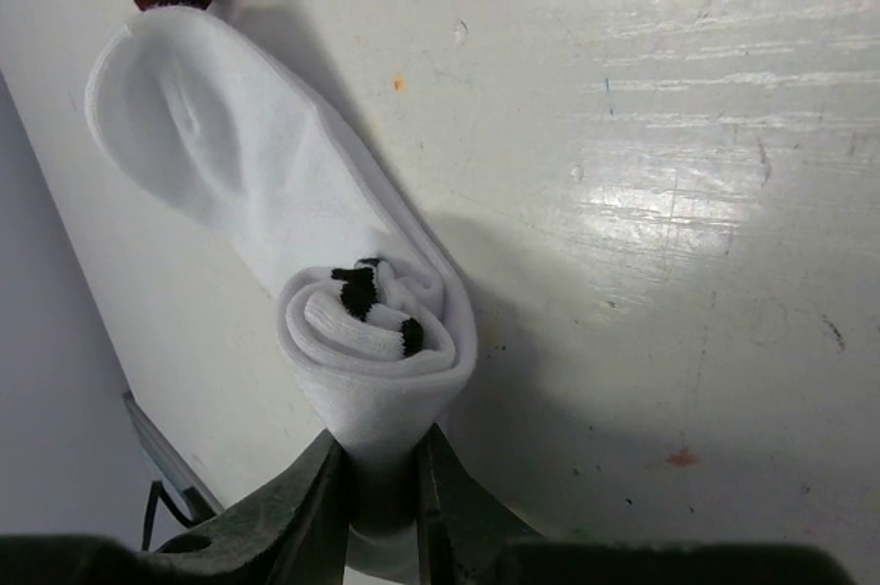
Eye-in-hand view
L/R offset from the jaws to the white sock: Left: 53 millimetres.
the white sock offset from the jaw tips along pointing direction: 76 millimetres.
